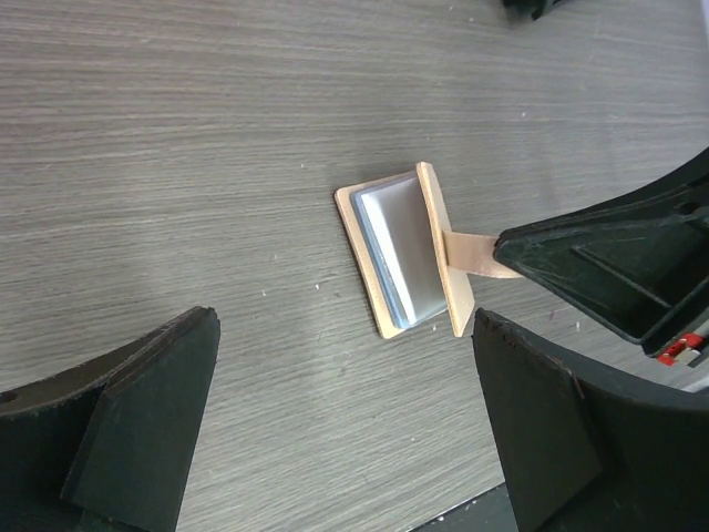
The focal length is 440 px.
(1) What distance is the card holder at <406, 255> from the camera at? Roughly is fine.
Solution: Roughly 30 cm.
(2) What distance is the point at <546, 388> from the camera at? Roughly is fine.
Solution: Roughly 9 cm.
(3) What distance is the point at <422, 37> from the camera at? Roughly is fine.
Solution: Roughly 34 cm.
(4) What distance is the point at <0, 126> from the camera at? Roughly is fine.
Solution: Roughly 21 cm.
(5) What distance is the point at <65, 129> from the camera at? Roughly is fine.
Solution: Roughly 22 cm.
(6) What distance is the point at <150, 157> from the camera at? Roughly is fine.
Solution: Roughly 24 cm.
